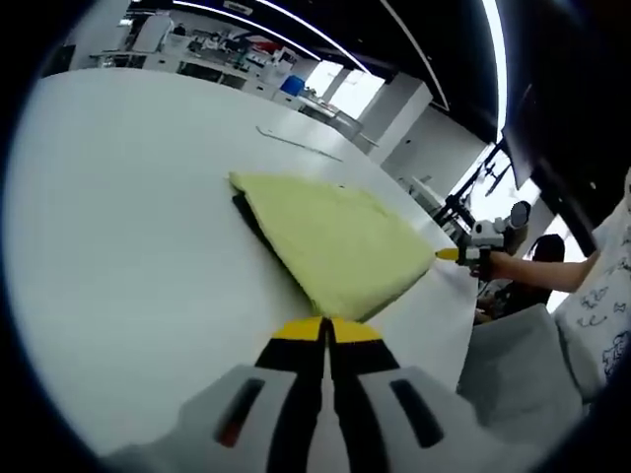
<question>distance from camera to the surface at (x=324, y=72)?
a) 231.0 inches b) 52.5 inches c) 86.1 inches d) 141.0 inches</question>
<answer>a</answer>
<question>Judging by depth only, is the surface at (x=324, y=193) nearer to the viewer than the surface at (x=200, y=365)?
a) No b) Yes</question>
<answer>a</answer>
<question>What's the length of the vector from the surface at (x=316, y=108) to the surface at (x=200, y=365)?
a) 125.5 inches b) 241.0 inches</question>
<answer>a</answer>
